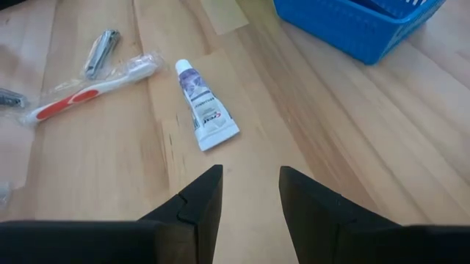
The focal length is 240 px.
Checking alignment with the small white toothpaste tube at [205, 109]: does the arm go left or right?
Left
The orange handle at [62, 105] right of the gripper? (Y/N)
N
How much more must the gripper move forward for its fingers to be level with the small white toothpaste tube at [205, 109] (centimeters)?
11.0 cm
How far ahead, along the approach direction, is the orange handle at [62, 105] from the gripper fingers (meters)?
0.160 m
